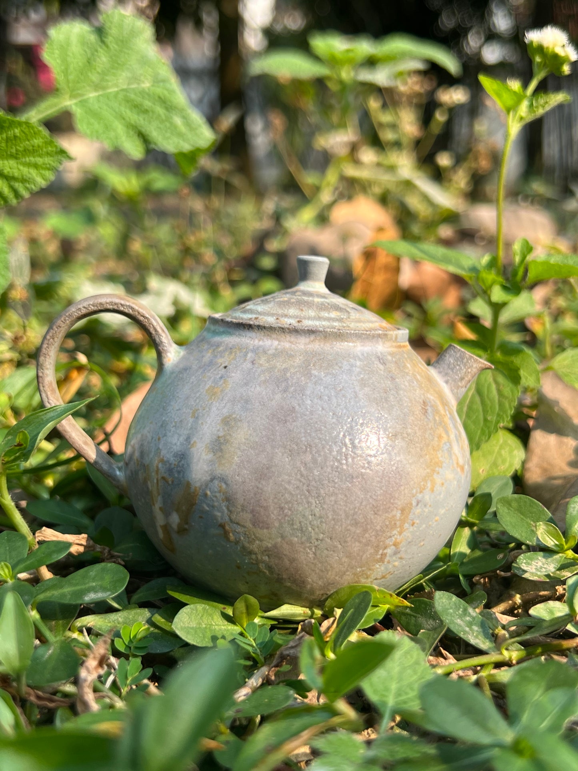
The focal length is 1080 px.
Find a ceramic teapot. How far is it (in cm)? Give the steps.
Pixel: (287, 445)
Opposite edges: (41, 395), (469, 479)
Span in pixels = sqrt((469 - 41)^2 + (479 - 395)^2) = 436 px
Real span ≈ 12.4 cm
Depth = focal length * real span / span in pixels = 1080 * 12.4 / 436 = 30.7 cm
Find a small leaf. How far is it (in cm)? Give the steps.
Pixel: (433, 256)
Opposite edges: (375, 241), (479, 268)
Span in pixels = sqrt((479 - 375)^2 + (268 - 241)^2) = 107 px
Real span ≈ 3.9 cm
Depth = focal length * real span / span in pixels = 1080 * 3.9 / 107 = 39.4 cm
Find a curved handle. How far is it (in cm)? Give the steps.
Pixel: (50, 373)
Opposite edges: (78, 452), (112, 295)
Span in pixels = sqrt((112 - 78)^2 + (452 - 295)^2) = 161 px
Real span ≈ 5.0 cm
Depth = focal length * real span / span in pixels = 1080 * 5.0 / 161 = 33.5 cm
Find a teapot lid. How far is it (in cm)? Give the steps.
Pixel: (309, 308)
Opposite edges: (210, 316), (406, 330)
Span in pixels = sqrt((406 - 210)^2 + (330 - 316)^2) = 196 px
Real span ≈ 5.9 cm
Depth = focal length * real span / span in pixels = 1080 * 5.9 / 196 = 32.5 cm
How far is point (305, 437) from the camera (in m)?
0.296
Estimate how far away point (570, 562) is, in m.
0.316
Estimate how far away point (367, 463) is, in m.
0.298
